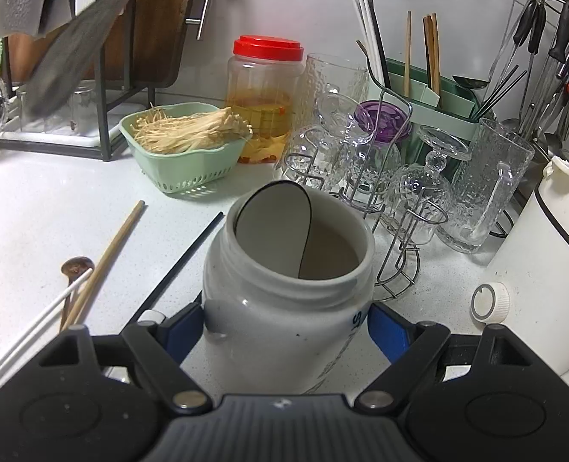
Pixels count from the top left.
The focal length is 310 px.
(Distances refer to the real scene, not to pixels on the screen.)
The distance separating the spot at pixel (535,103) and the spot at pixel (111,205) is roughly 0.58 meters.
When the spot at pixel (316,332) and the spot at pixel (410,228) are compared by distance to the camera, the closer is the spot at pixel (316,332).
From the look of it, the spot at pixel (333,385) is 0.21 meters from the camera.
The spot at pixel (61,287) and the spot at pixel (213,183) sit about 0.21 meters from each other.
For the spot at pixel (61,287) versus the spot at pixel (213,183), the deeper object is the spot at pixel (213,183).
